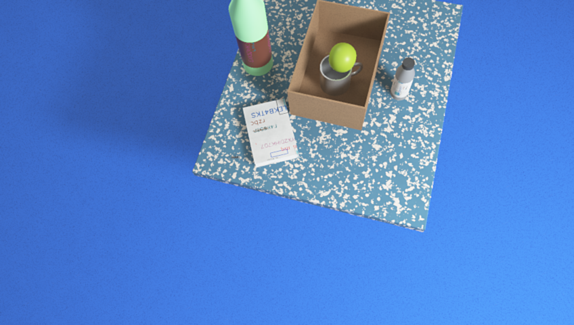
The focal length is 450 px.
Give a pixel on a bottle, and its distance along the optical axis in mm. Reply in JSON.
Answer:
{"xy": [403, 79], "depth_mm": 1131}

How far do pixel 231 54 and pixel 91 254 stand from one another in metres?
1.051

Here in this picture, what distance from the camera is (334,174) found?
1.156m

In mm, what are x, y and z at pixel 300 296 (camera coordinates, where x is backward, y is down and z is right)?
(-1648, 495, 49)

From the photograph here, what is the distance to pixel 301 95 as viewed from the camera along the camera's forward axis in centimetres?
111.3

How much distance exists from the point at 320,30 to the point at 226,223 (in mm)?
846

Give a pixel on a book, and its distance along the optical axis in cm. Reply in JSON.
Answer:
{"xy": [270, 133], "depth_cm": 118.4}

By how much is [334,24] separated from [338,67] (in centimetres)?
21.9

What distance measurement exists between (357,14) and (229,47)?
3.238ft

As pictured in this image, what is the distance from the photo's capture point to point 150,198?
71.98 inches

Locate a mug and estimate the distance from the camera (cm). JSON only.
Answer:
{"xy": [336, 85], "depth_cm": 118.8}

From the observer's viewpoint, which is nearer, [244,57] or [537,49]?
[244,57]

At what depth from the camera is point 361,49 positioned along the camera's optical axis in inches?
50.82

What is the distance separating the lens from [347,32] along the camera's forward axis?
130.7 centimetres

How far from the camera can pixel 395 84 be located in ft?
3.842

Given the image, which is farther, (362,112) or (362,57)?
(362,57)

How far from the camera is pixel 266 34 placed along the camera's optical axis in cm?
114.9

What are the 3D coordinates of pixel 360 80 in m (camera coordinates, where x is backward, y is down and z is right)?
(-1.251, -0.229, 0.206)

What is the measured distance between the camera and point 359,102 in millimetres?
1226

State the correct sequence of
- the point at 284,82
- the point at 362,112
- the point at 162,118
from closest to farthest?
1. the point at 362,112
2. the point at 284,82
3. the point at 162,118
